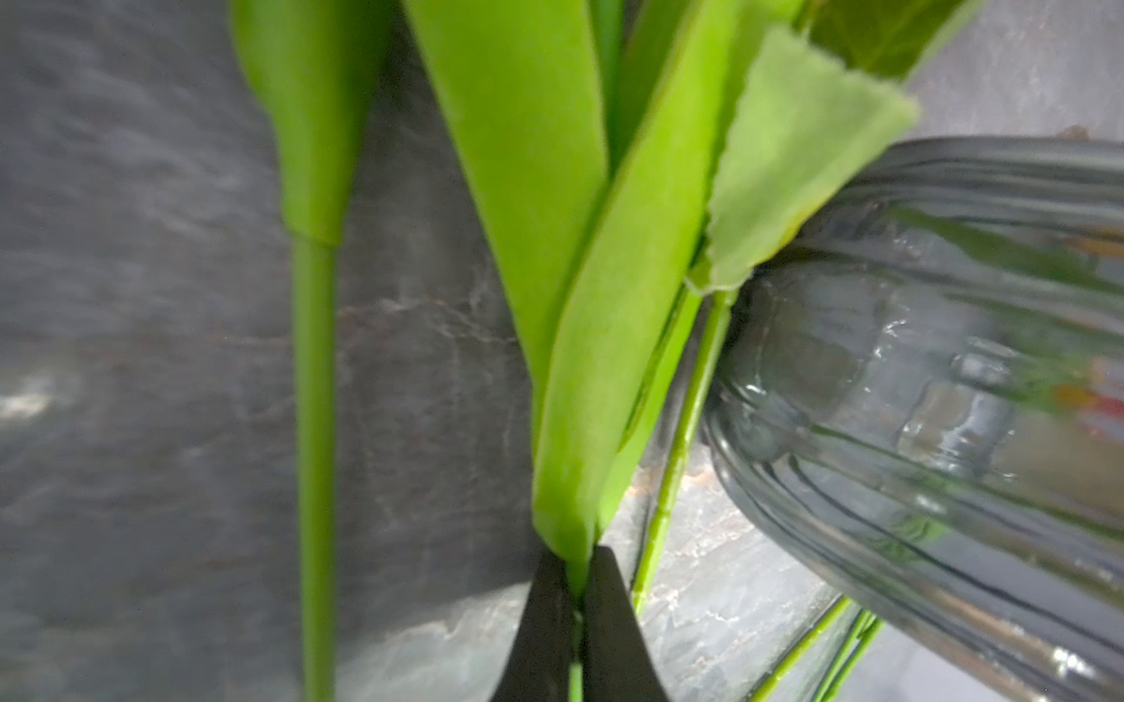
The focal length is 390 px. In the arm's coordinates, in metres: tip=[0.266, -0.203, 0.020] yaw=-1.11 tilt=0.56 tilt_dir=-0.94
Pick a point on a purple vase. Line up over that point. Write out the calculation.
Purple vase: at (912, 364)
Spot straight below the gripper: (556, 552)
Error right in the image ≈ 0.046 m
Error up in the image ≈ 0.054 m
Image right, in the arm's axes = (cos(yaw), sin(yaw)) = (cos(-1.11), sin(-1.11)) = (0.445, -0.896)
Image up, in the arm's axes = (-sin(yaw), cos(yaw)) = (0.896, 0.445)
Move = error right × image right + error up × image up = 0.046 × (0.445, -0.896) + 0.054 × (0.896, 0.445) = (0.069, -0.017) m
Target = tip + move = (0.266, -0.203) + (0.069, -0.017) = (0.335, -0.220) m
Length of the move = √(0.069² + (-0.017)²) = 0.071 m
Lined up to begin with (within 0.02 m)? 0.071 ≥ 0.02, so no
